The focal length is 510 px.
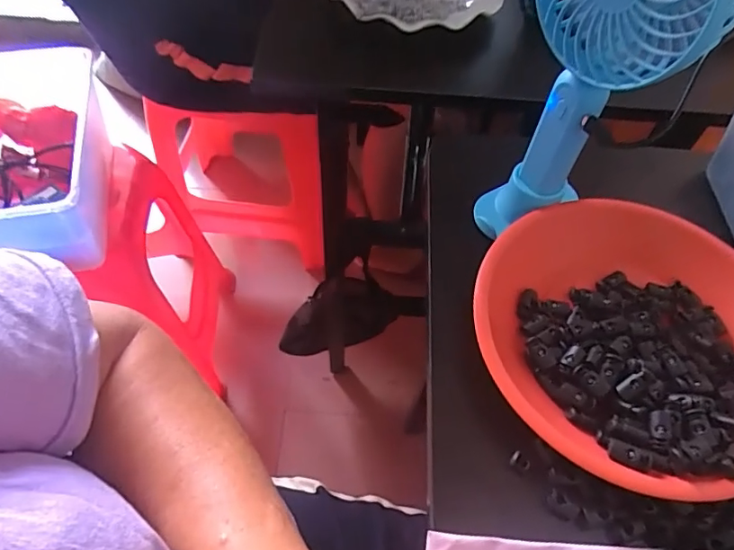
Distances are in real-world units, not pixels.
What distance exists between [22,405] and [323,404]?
0.873m

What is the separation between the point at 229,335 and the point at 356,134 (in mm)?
530

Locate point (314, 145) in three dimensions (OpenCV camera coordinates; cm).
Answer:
(-14.0, -34.7, 136.9)

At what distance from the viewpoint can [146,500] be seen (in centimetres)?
25.6

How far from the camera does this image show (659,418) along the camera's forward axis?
272mm

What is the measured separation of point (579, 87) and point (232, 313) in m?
1.008

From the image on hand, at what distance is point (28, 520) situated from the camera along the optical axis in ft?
0.624

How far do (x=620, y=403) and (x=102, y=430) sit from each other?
0.933ft

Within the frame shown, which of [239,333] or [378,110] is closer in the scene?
[378,110]

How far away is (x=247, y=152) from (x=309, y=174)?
0.600ft

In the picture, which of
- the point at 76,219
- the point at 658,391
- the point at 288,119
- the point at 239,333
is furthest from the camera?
the point at 288,119

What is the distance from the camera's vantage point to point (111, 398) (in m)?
0.282

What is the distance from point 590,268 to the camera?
0.353m

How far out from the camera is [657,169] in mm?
420

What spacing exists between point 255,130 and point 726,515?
1308 mm

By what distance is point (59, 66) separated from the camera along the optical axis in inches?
27.86

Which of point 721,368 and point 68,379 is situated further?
point 721,368

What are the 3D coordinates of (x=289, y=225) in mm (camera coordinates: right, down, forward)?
(-178, -114, 1168)

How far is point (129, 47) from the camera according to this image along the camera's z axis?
775 millimetres

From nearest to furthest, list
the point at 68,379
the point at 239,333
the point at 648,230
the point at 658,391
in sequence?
the point at 68,379 < the point at 658,391 < the point at 648,230 < the point at 239,333

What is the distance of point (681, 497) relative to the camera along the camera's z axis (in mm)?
251

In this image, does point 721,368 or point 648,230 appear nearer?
point 721,368

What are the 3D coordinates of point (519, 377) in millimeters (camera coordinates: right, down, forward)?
(91, 61, 302)
